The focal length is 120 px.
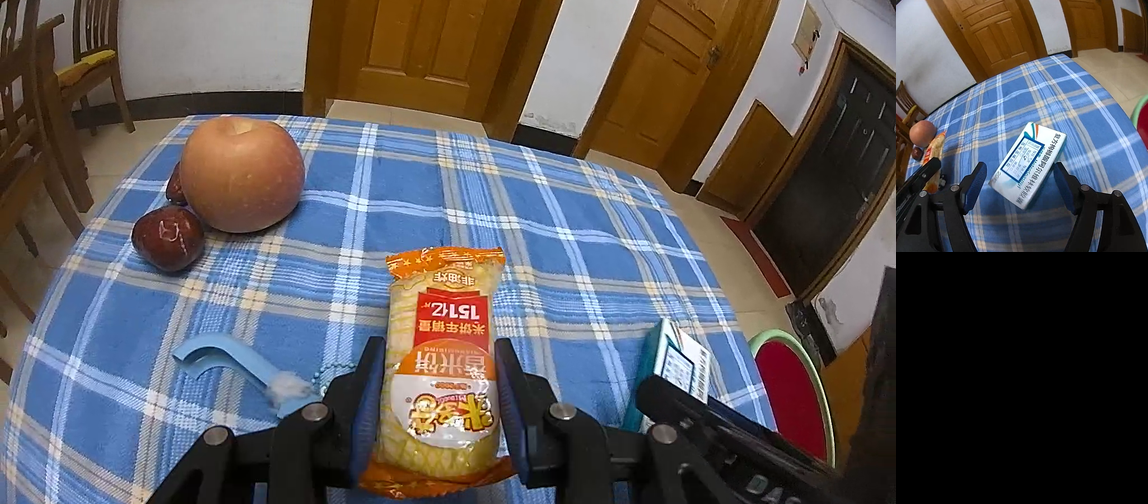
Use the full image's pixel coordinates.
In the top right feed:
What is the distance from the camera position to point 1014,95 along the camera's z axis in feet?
0.72

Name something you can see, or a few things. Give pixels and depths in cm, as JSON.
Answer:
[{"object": "packet", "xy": [935, 147], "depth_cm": 14.1}]

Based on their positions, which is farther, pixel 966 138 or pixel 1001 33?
pixel 1001 33

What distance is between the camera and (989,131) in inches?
7.35

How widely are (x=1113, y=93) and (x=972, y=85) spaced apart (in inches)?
63.99

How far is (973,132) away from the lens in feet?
0.65

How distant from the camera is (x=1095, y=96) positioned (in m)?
0.16

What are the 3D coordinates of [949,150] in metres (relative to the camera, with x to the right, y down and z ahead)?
(-0.137, 0.046, 0.194)

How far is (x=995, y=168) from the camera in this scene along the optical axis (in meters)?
0.14

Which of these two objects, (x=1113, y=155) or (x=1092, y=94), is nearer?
(x=1113, y=155)

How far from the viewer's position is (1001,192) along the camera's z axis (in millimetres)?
105

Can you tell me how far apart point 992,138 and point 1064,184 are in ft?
0.41

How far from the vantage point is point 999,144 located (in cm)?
16.5

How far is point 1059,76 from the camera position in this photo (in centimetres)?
21.0

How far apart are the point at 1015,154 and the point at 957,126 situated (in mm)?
171

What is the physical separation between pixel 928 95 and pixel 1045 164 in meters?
1.90

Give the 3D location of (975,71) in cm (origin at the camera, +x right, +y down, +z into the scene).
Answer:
(-59.4, -71.6, 136.4)

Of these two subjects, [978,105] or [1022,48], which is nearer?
[978,105]
